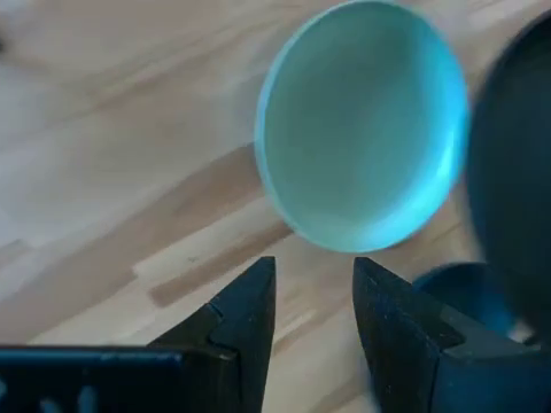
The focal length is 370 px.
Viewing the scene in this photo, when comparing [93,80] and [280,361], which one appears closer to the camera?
[93,80]

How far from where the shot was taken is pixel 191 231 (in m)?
0.29

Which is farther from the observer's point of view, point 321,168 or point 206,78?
point 321,168

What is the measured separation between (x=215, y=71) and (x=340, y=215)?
6.08 inches

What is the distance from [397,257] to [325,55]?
21.1cm

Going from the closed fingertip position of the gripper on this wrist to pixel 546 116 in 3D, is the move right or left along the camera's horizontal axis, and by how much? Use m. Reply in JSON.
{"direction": "right", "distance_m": 0.125}

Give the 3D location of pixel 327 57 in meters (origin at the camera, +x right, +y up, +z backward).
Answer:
(0.041, 0.115, -0.287)

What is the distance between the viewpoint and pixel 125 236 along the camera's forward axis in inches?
10.81

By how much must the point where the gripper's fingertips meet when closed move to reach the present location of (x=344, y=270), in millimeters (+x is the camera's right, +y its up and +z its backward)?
(54, -41, -247)

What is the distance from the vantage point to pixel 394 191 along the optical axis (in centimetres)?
34.5

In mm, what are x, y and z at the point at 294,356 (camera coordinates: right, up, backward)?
(18, -144, -356)

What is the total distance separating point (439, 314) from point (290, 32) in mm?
267

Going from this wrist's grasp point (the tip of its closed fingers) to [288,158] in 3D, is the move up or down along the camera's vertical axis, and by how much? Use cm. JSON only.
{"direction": "up", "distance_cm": 5.7}

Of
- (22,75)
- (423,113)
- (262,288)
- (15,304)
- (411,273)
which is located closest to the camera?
(262,288)

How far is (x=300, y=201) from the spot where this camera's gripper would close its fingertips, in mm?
191

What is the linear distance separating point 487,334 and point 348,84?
27.3 centimetres

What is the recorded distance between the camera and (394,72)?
319 mm

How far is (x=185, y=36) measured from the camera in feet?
0.85

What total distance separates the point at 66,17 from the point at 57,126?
67mm

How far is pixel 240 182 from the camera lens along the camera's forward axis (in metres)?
0.30

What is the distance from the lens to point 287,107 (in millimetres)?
281

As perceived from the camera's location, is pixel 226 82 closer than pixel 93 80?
No

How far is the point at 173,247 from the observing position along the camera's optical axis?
0.29m

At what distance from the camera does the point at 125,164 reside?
0.26m

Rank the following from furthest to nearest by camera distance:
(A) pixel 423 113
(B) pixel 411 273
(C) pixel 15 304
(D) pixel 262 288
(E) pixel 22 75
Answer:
1. (B) pixel 411 273
2. (A) pixel 423 113
3. (C) pixel 15 304
4. (E) pixel 22 75
5. (D) pixel 262 288

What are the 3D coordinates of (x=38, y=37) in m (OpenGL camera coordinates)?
(-0.145, 0.104, -0.230)

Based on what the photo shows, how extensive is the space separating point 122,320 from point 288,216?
0.15 metres
